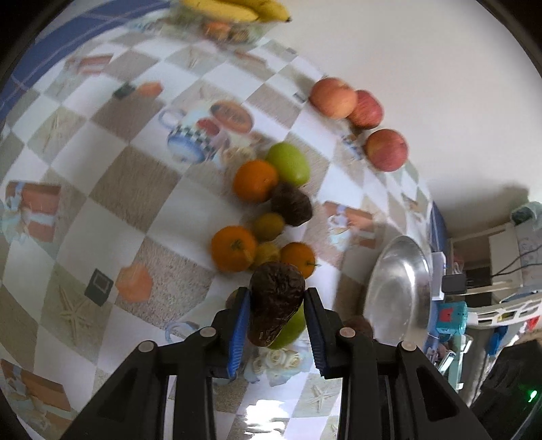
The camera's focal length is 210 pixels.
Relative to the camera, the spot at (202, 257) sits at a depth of 0.160 m.
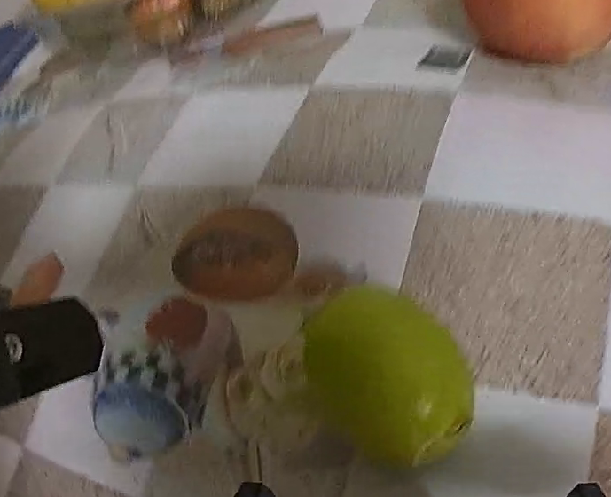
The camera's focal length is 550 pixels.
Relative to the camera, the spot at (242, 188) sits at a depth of 0.216 m.
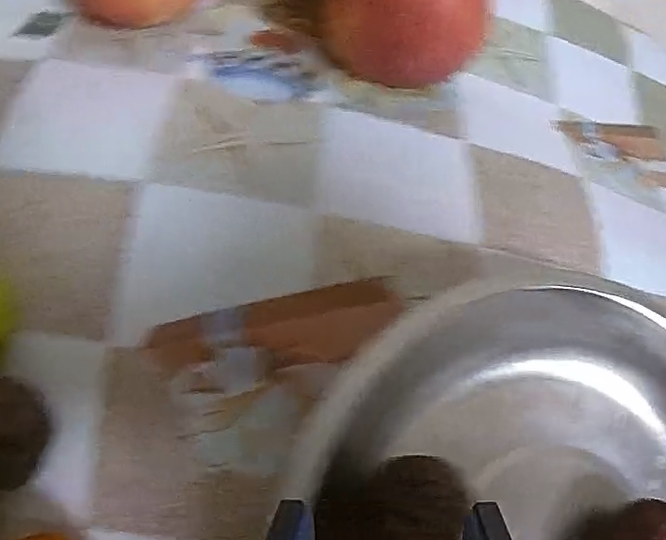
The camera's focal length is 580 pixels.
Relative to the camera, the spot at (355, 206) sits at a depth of 0.224 m.
